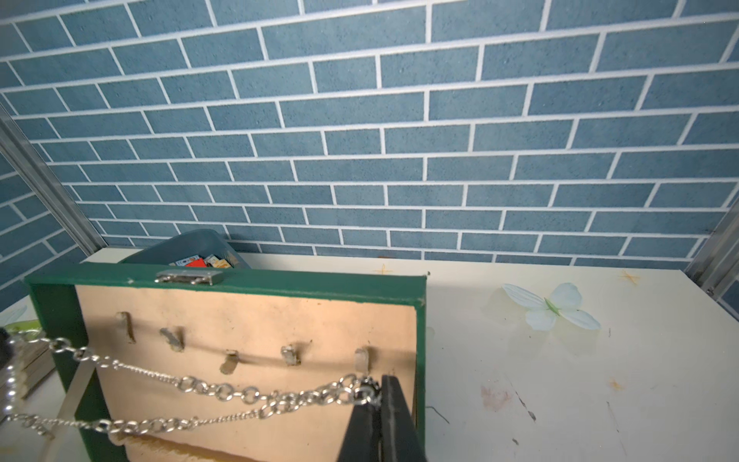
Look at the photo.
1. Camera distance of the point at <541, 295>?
381 millimeters
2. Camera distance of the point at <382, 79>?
343 millimeters
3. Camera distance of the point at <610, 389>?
276 millimeters
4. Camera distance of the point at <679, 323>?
330 millimeters
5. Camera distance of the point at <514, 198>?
396 millimeters
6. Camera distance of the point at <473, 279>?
419 millimeters
